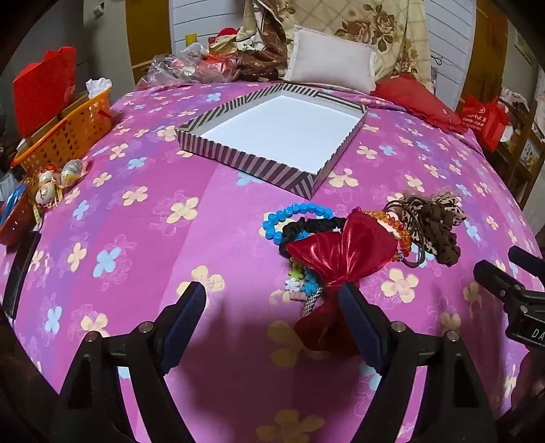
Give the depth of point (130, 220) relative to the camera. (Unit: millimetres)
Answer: 207
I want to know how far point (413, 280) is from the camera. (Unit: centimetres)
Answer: 17.1
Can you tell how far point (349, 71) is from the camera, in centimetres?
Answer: 66.1
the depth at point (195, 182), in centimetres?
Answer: 24.7
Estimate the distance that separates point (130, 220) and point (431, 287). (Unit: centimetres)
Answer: 34.1
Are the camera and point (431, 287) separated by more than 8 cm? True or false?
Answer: True.
